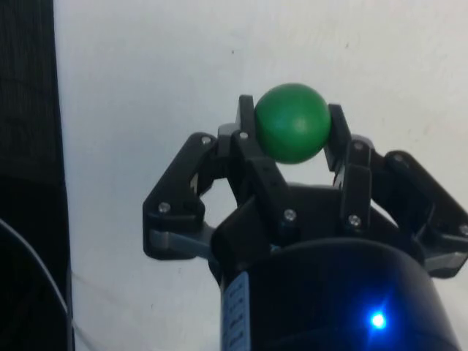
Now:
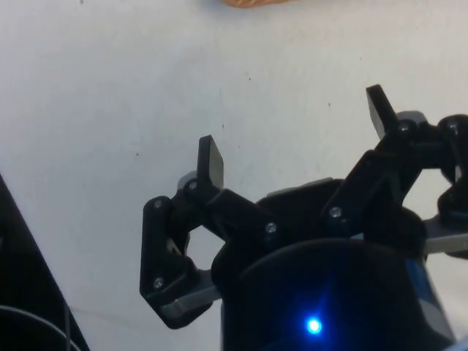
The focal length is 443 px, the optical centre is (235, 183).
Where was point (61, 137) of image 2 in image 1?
out of view
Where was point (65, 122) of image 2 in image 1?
out of view
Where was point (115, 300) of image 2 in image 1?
[127, 223]
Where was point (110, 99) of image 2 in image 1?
out of view
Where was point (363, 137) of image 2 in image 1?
out of view
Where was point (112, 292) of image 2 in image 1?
[128, 212]
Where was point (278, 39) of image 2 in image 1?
out of view
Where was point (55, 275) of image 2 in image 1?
[70, 172]
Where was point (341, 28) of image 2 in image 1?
out of view
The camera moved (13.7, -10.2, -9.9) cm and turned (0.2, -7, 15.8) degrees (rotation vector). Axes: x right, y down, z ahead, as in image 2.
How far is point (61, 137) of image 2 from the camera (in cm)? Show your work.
Match in image 1: out of view, so can't triangulate
Depth by eye ≈ 54.1 cm
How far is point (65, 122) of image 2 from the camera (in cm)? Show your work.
Match in image 1: out of view, so can't triangulate
Depth by eye ≈ 53.0 cm
